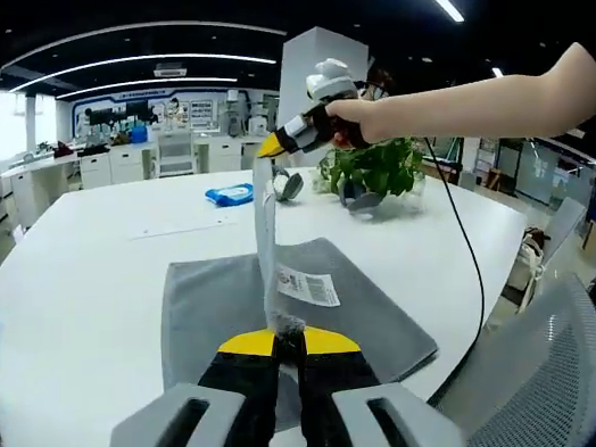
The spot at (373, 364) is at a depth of 25.9 cm.
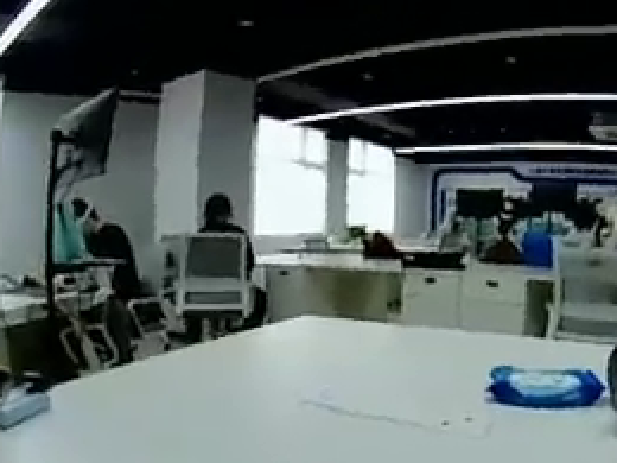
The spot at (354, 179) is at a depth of 609.4 cm.
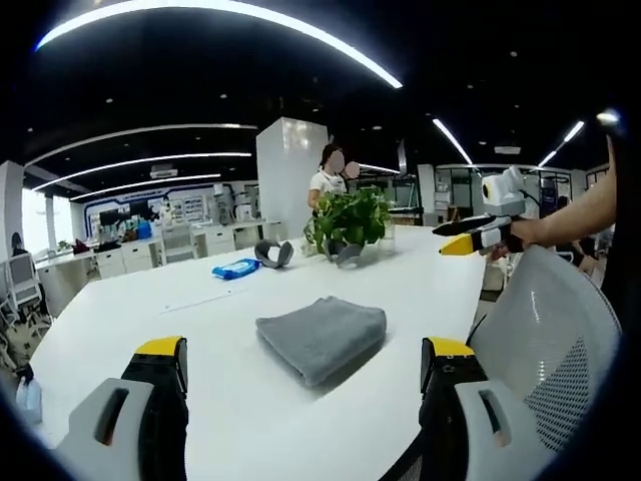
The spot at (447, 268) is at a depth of 64.2 cm.
